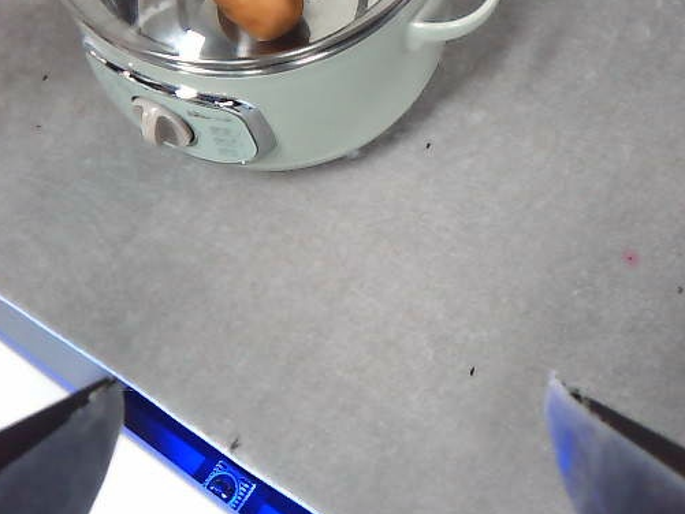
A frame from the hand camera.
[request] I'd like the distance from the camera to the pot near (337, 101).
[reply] 0.364 m
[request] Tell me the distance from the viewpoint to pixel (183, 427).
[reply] 0.411 m
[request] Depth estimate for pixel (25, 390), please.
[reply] 0.425 m
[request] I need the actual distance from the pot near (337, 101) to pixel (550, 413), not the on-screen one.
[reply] 0.265 m
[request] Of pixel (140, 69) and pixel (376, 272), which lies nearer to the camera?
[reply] Pixel (140, 69)
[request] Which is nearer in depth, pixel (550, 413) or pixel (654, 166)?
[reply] Pixel (550, 413)
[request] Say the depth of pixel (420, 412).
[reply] 0.401 m
